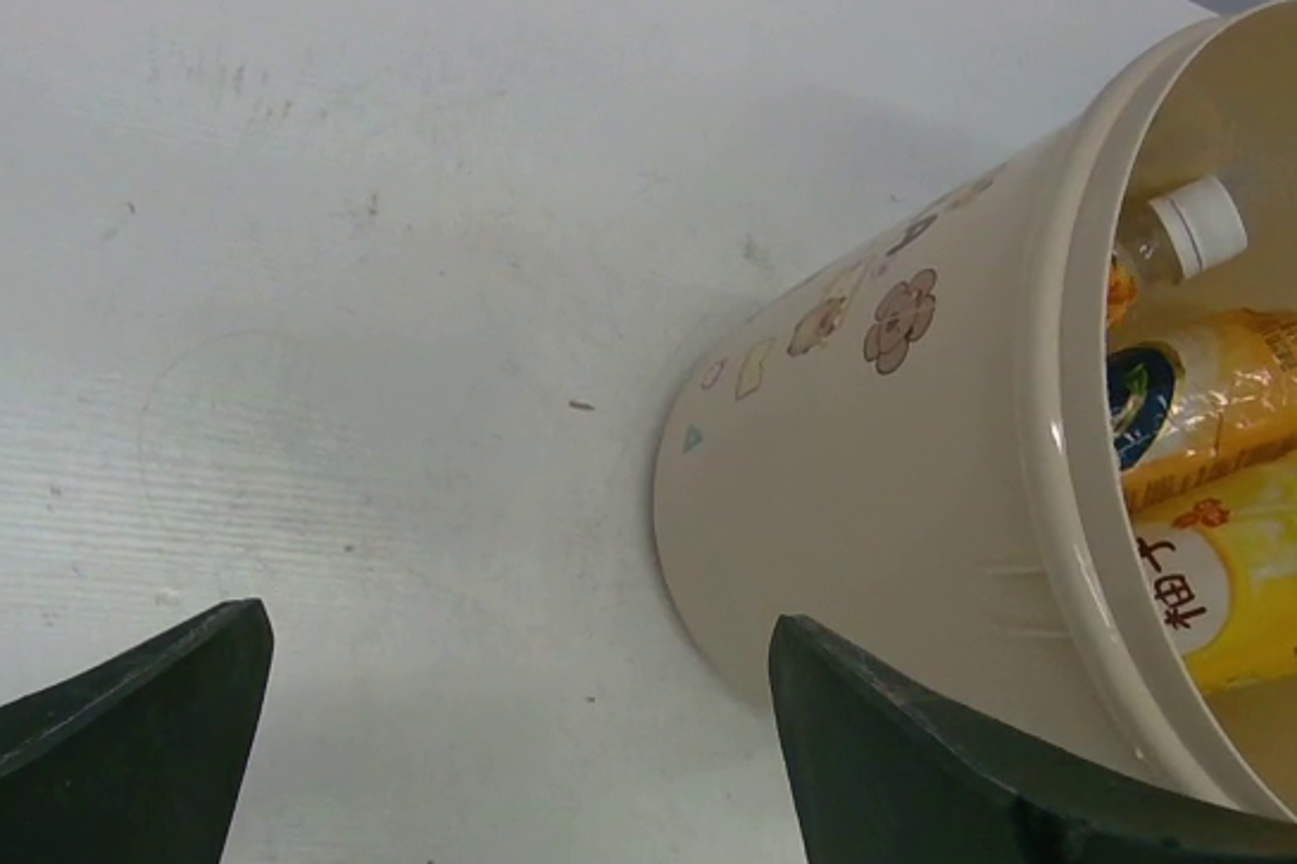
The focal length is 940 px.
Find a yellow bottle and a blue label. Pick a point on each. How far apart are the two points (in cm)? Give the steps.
Yellow bottle: at (1226, 551), depth ≈ 29.1 cm
Blue label: at (1141, 372), depth ≈ 31.1 cm
Offset in the image plane ≈ 6.1 cm
Depth offset = 31.1 − 29.1 = 2.0 cm
Straight-line distance = √(offset in the image plane² + depth offset²) = √(6.1² + 2.0²) = 6.4 cm
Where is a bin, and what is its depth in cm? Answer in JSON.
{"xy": [888, 467], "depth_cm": 27.0}
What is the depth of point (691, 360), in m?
0.452
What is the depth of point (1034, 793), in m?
0.078
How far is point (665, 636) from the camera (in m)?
0.431
